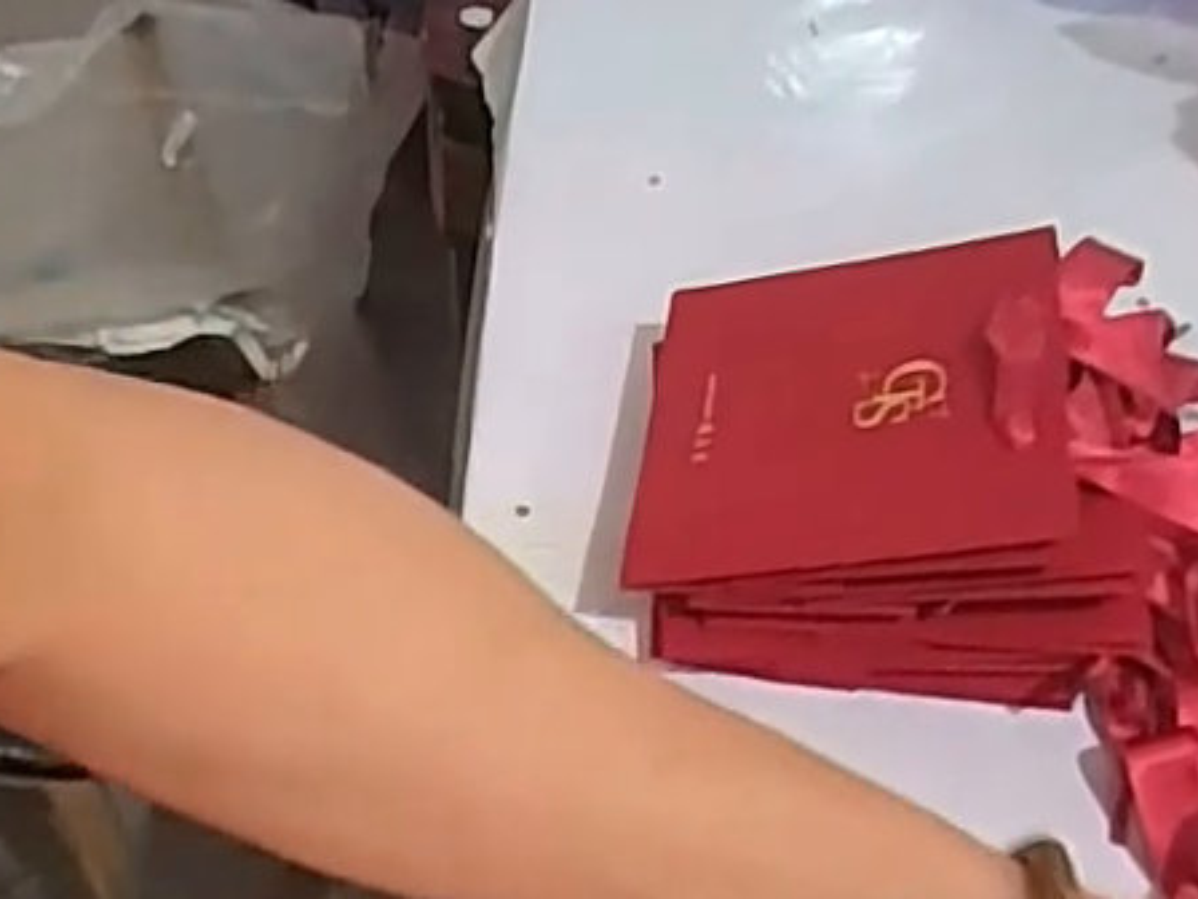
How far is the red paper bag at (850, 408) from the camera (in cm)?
51.3
